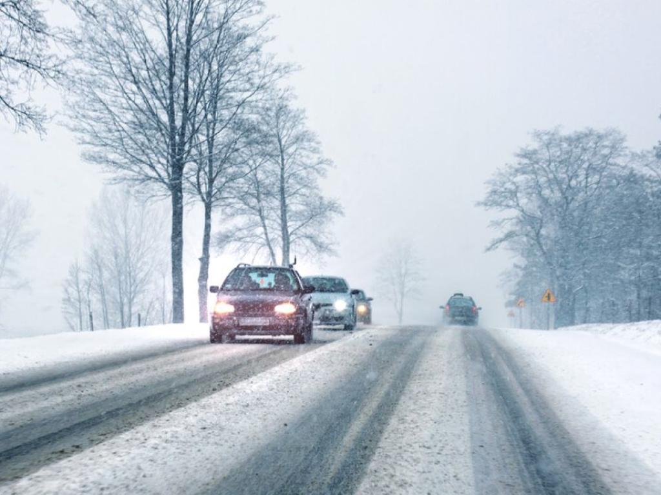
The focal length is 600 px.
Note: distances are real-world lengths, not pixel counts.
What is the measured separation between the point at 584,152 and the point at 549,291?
1149 centimetres

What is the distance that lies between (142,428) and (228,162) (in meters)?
18.4

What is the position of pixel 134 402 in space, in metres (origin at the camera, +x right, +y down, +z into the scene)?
(-1.91, 1.52, 5.88)

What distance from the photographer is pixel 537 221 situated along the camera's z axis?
1455 inches

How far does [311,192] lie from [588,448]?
96.2ft

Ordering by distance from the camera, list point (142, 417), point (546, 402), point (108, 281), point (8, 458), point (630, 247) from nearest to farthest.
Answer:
point (8, 458), point (142, 417), point (546, 402), point (630, 247), point (108, 281)

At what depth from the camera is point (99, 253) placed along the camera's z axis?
45.1m

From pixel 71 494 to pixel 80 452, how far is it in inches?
36.0

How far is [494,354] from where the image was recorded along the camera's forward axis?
11211 mm

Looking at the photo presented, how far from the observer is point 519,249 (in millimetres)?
48906

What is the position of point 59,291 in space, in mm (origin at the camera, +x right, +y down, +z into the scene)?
(-31572, 5080, 70188)

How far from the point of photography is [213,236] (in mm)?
30844

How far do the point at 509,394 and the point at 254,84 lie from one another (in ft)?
54.5

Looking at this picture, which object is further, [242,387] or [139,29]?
[139,29]

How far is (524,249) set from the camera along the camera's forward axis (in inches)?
1811

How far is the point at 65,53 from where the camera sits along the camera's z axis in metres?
13.8

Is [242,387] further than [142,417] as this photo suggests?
Yes

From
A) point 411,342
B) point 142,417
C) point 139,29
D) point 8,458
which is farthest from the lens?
point 139,29

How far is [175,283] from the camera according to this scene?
21.0 m

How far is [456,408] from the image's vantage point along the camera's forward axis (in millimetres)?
5859

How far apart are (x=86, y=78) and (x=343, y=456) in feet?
59.3

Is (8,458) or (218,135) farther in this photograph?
(218,135)

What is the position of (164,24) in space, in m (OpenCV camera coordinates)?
(-5.66, -7.64, 20.56)
